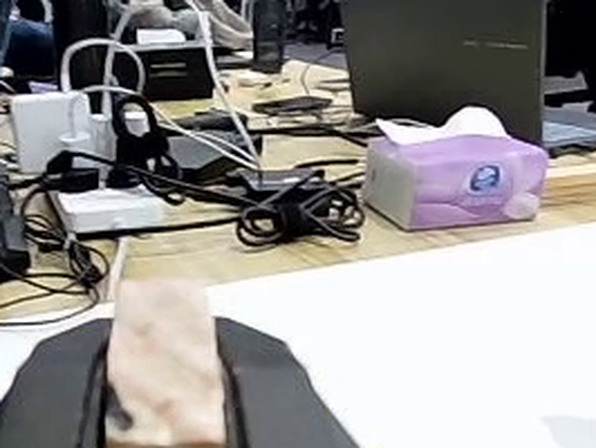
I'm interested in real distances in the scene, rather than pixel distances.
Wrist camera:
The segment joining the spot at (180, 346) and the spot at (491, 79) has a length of 882 mm.
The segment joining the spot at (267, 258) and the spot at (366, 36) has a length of 595 mm.
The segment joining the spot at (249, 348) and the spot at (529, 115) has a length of 849 mm.
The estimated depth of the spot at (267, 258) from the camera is 590 mm.
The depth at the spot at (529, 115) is 878 mm.
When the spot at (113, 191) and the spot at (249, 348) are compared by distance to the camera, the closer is the spot at (249, 348).
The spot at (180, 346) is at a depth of 80 mm.
